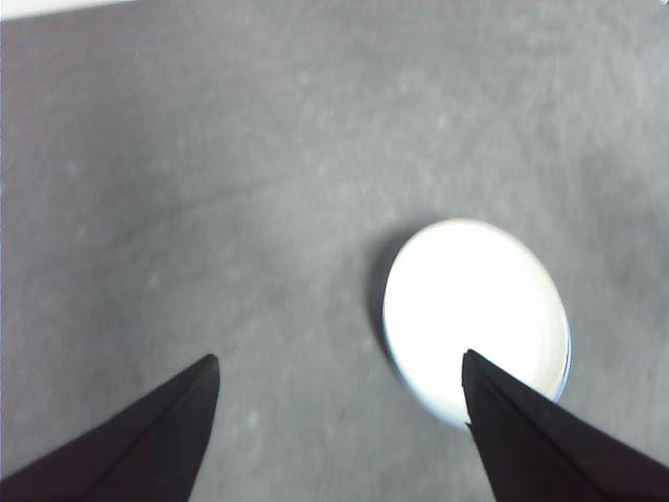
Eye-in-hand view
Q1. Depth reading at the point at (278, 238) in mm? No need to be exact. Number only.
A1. 483

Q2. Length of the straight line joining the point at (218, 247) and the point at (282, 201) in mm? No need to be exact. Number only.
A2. 84

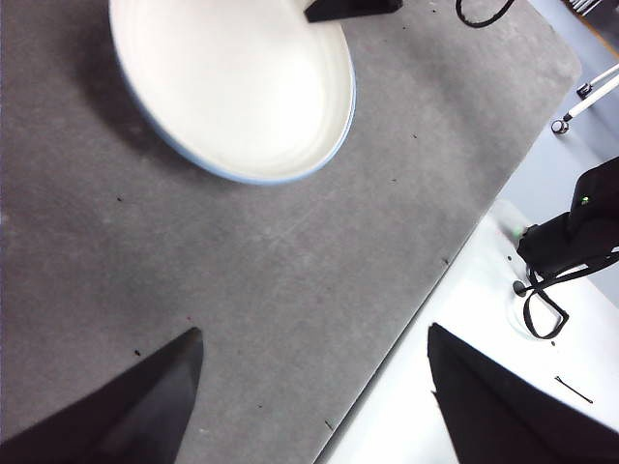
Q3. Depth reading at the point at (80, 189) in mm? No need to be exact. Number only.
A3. 340

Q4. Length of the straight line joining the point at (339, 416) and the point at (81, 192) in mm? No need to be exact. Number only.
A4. 270

